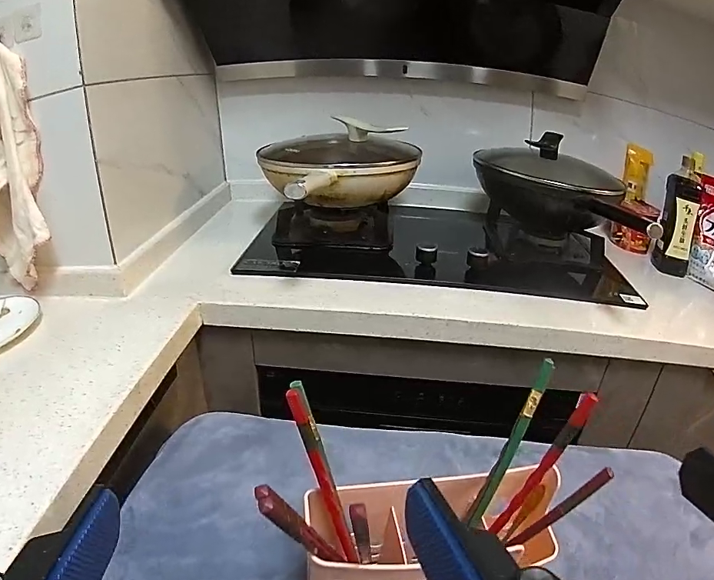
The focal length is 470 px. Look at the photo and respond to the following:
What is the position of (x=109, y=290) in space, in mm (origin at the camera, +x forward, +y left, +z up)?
(713, 409, 8)

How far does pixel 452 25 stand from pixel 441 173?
394 millimetres

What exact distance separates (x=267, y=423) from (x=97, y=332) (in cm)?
29.7

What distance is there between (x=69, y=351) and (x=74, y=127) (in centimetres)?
34.7

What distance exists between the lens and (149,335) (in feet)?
2.017

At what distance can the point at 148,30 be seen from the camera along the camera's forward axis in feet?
2.443

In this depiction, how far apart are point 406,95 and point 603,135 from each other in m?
0.534

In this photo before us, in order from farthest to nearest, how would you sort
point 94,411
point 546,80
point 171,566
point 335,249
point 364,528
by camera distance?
point 546,80, point 335,249, point 94,411, point 171,566, point 364,528

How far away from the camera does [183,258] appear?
2.841ft

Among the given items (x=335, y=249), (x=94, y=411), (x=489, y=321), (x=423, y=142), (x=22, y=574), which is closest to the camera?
(x=22, y=574)

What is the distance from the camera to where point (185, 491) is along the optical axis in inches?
17.43

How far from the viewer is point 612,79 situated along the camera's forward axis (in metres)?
1.026

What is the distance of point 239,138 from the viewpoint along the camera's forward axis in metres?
1.186

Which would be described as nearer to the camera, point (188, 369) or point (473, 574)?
point (473, 574)

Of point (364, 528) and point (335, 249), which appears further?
point (335, 249)

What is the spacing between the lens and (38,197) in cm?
65.1

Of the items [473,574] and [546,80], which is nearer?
[473,574]

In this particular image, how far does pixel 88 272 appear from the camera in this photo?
70.2 cm

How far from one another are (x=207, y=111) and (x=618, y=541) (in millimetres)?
1166

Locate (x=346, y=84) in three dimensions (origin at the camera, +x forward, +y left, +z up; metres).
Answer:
(1.107, 0.007, 0.513)

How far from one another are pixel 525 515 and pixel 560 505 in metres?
0.103

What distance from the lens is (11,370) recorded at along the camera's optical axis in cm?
52.1

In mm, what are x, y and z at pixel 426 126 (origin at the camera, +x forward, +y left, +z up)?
(1142, -186, 412)
